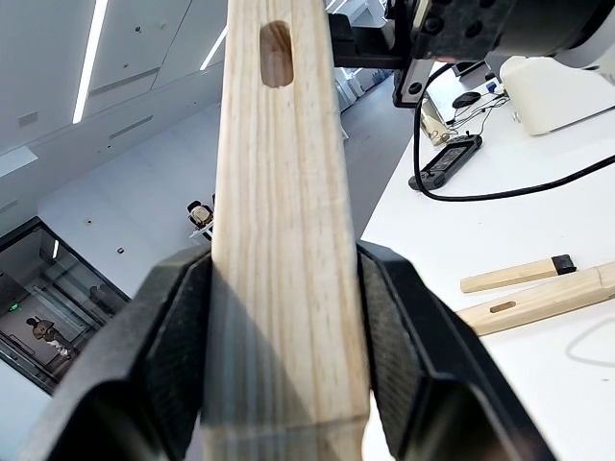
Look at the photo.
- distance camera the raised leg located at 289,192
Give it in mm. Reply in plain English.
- Looking through the camera, the raised leg located at 289,192 is about 90 millimetres away.
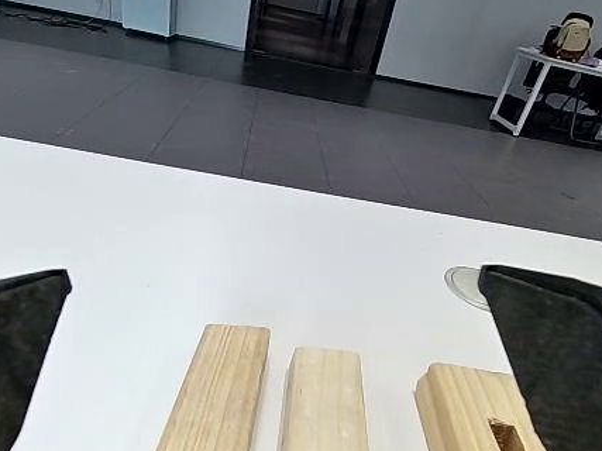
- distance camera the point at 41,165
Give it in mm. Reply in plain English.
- Looking through the camera, the point at 41,165 is about 427 millimetres away.
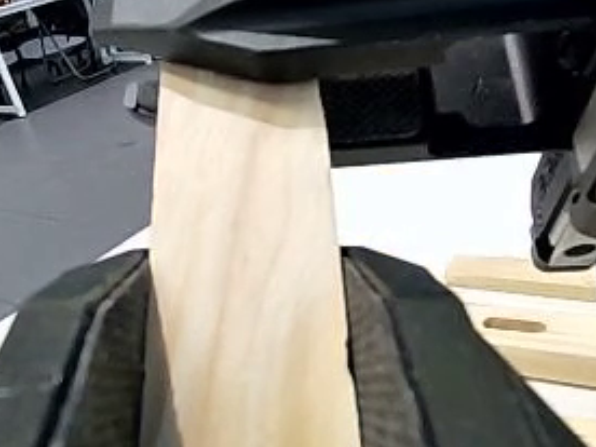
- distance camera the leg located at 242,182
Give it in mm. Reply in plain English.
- Looking through the camera, the leg located at 242,182 is about 98 millimetres away.
